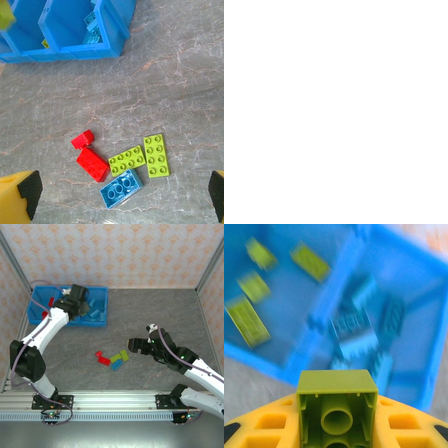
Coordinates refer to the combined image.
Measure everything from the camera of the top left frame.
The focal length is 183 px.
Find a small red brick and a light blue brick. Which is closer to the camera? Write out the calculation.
Small red brick: at (82, 138), depth ≈ 33.3 cm
Light blue brick: at (120, 188), depth ≈ 29.1 cm
Compare the depths: 29.1 < 33.3
Closer: light blue brick
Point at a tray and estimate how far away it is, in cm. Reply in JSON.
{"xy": [80, 50], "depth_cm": 38.1}
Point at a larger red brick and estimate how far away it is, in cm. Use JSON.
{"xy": [93, 163], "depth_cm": 32.2}
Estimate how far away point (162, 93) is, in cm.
32.4
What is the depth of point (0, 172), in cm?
46.2
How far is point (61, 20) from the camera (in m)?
0.405
